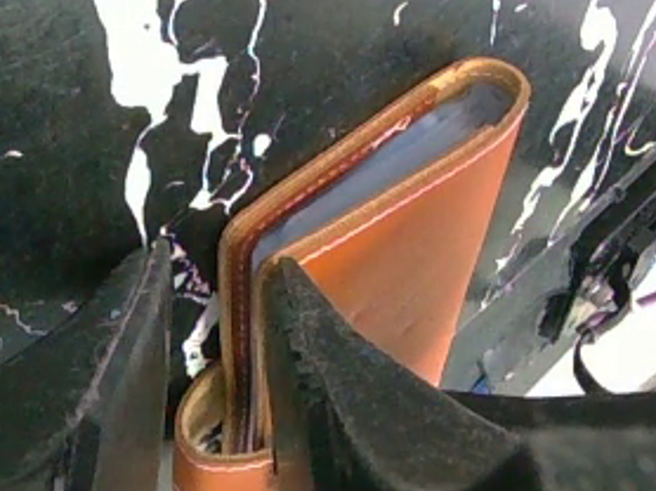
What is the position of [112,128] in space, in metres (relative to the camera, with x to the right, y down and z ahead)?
(-0.029, -0.016, 0.122)

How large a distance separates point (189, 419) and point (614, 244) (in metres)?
0.26

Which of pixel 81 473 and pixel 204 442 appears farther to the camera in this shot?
pixel 204 442

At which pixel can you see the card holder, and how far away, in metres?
(407, 211), 0.171 metres

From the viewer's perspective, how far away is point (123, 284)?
0.404 feet

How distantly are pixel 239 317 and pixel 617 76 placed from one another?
167 mm

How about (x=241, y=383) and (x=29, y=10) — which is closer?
(x=29, y=10)

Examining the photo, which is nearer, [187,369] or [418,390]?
[418,390]

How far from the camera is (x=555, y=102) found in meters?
0.26

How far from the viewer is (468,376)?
1.188ft

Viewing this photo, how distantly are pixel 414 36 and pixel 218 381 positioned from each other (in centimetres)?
7.7

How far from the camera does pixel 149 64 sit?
0.12 meters

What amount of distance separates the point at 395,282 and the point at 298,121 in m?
0.04

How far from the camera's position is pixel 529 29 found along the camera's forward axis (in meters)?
0.21

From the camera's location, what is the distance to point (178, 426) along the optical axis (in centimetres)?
18.2

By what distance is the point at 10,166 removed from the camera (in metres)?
0.11

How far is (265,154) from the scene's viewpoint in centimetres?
15.6

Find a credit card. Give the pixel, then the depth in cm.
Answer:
(418, 152), 17.8 cm

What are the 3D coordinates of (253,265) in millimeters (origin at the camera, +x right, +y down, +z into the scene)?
(-13, 3, 162)
